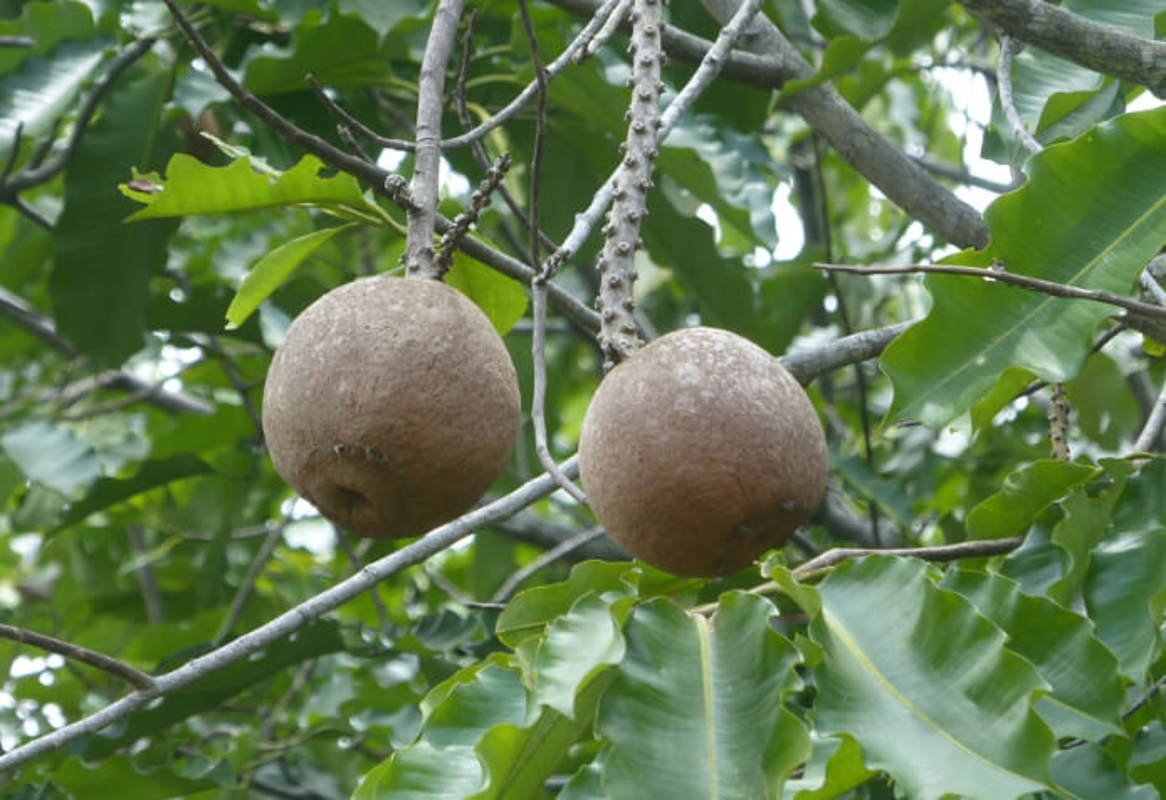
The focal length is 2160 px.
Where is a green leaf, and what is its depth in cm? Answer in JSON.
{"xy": [99, 231], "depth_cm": 125.5}
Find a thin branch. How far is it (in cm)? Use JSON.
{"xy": [909, 553], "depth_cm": 81.8}
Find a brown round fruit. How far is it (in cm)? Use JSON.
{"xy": [392, 405], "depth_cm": 73.9}
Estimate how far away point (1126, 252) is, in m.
0.794
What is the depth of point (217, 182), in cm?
85.4
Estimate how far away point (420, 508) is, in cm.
75.9
